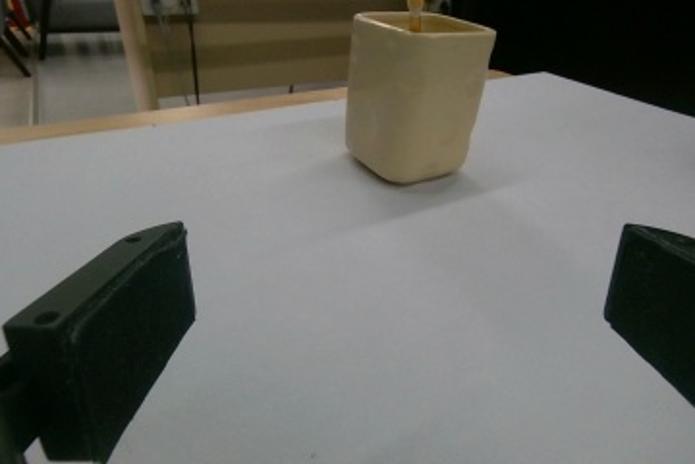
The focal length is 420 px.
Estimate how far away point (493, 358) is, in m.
0.200
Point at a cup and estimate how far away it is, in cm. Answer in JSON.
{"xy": [416, 84], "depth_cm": 27.6}
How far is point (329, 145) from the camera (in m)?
0.385
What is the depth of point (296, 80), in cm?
174.2
